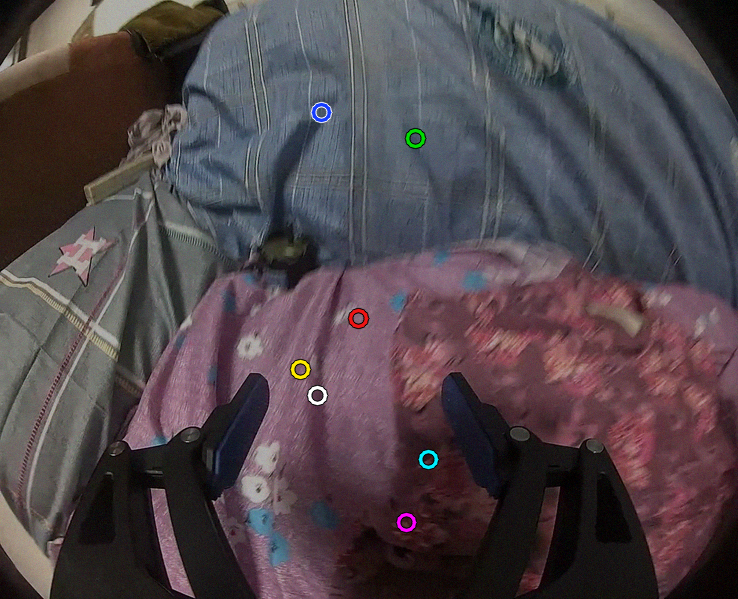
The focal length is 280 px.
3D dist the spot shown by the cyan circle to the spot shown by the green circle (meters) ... 0.272
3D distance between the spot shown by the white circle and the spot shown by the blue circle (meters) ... 0.284
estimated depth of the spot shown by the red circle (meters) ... 0.255
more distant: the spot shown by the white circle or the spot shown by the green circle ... spot shown by the green circle
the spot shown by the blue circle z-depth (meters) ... 0.260
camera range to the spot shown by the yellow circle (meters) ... 0.212
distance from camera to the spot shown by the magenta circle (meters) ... 0.122
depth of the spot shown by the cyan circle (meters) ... 0.151
